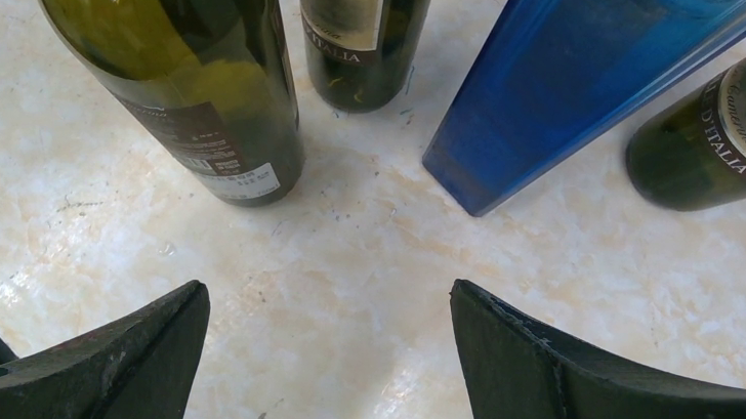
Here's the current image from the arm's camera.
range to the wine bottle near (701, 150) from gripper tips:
247 mm
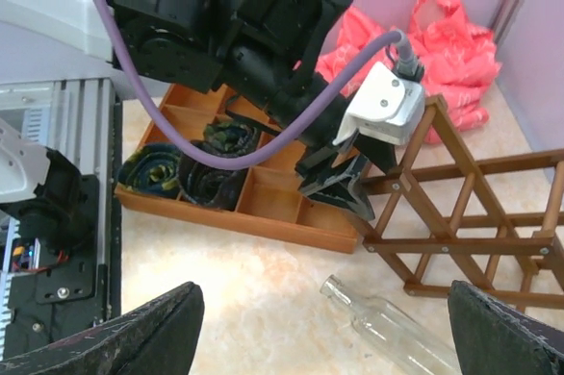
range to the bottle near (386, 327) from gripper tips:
445 mm
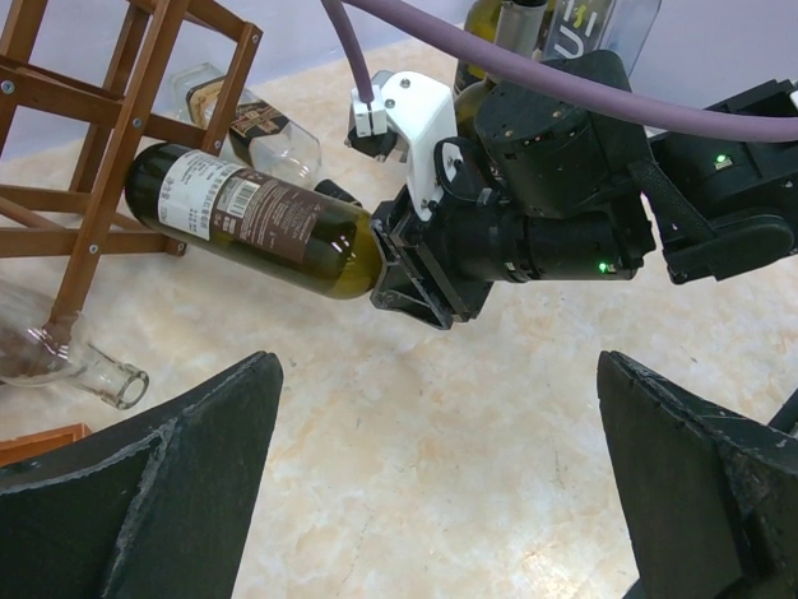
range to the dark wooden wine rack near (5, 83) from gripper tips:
331 mm
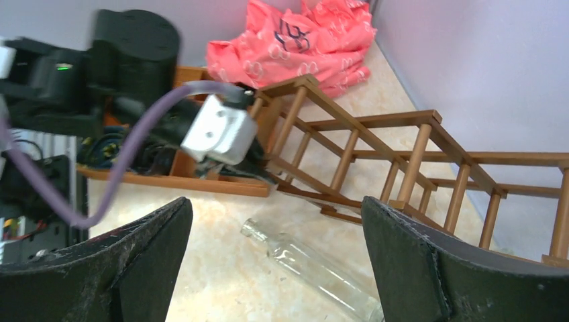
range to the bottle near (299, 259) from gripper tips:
388 mm
